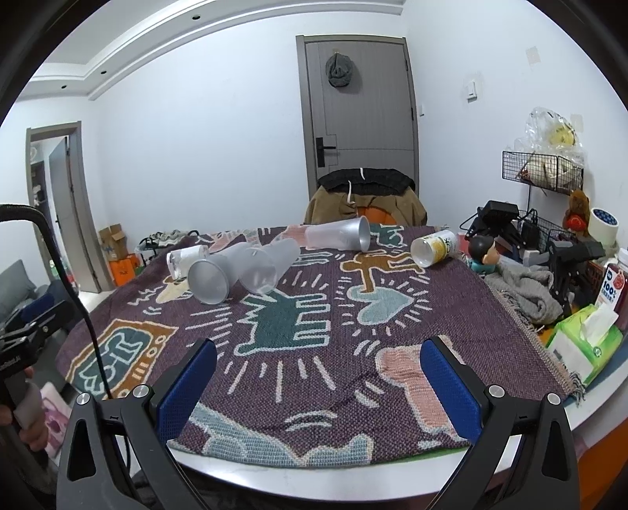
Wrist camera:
<question>Could you estimate how far the spot at (447, 390) is from the camera?
(A) 15.7 centimetres
(B) 7.8 centimetres
(C) 11.1 centimetres</question>
<answer>B</answer>
<question>Depth difference? the tall frosted cup located at (337, 234) vs. the figurine located at (484, 255).
(A) 11.9 centimetres
(B) 18.1 centimetres
(C) 7.9 centimetres
(D) 5.2 centimetres</question>
<answer>B</answer>
<question>Say whether the yellow-labelled cup located at (433, 246) is located less than 28 centimetres from the camera that shot this.
(A) No
(B) Yes</question>
<answer>A</answer>
<question>Guess how far the purple patterned cloth located at (314, 314) is from the lens.
(A) 58.1 centimetres
(B) 93.9 centimetres
(C) 22.3 centimetres
(D) 36.0 centimetres</question>
<answer>D</answer>
<question>For the log: distance between the purple patterned cloth located at (314, 314) and the spot at (365, 239)?
(A) 12.6 centimetres
(B) 25.3 centimetres</question>
<answer>B</answer>
